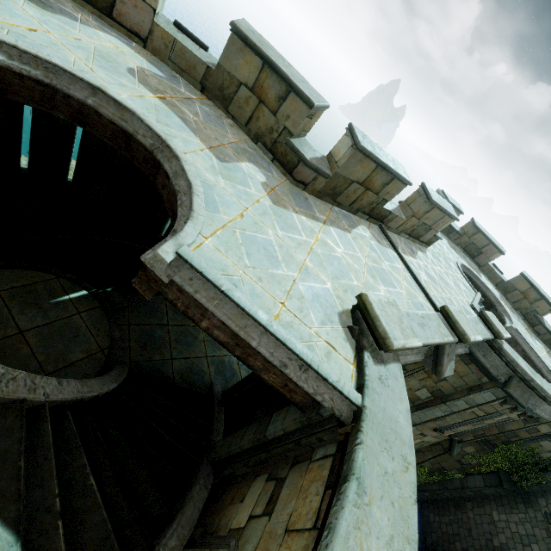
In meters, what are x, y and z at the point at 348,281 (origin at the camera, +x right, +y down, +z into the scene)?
(1.30, 0.10, 4.94)

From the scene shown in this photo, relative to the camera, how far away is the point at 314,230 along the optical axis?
5371 millimetres

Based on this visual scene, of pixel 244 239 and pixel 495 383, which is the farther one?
pixel 495 383

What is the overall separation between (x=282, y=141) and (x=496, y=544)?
19.5 m

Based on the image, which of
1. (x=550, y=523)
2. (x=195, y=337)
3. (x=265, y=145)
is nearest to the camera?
(x=265, y=145)

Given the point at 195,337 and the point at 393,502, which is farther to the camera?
the point at 195,337

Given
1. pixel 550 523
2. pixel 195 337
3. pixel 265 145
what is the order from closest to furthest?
pixel 265 145 → pixel 195 337 → pixel 550 523

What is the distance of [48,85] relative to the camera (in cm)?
361

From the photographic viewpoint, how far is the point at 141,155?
13.7 ft

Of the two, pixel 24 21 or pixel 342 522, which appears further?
pixel 24 21

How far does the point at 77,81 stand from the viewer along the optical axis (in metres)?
3.68

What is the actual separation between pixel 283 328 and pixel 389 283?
378cm

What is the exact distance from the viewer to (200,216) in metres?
3.41

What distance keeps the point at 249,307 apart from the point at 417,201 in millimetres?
7512

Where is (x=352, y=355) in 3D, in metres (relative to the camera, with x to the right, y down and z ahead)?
(1.03, 1.08, 3.70)

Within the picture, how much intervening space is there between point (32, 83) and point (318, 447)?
230 inches

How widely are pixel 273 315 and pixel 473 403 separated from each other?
9.94 m

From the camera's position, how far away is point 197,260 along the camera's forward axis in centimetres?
290

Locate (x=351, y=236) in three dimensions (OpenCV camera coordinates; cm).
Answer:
(178, -91, 642)

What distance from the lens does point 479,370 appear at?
9.09 metres

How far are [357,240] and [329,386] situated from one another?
4222 mm

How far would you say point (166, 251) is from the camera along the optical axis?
2.76 m

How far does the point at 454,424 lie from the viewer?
35.0ft
